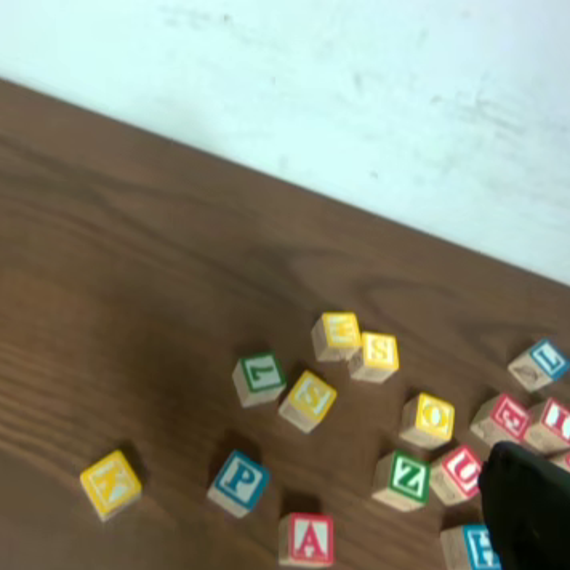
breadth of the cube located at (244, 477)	1.2 inches
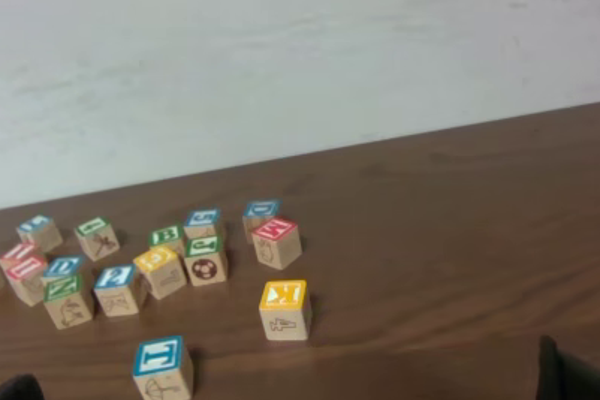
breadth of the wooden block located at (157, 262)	1.2 inches
